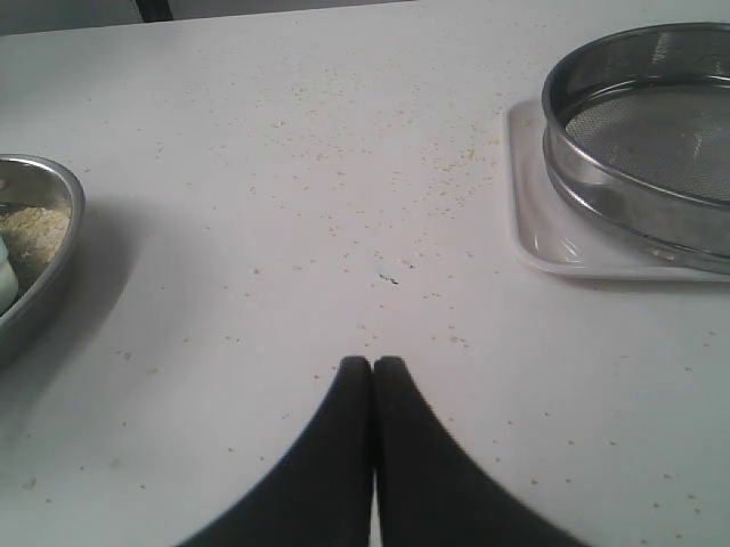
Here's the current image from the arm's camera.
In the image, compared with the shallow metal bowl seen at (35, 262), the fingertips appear lower.
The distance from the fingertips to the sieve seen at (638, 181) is 9 in.
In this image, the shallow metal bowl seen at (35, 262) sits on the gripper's left.
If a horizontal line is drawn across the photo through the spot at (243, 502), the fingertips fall above it.
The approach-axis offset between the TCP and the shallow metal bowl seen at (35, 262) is 9 in.
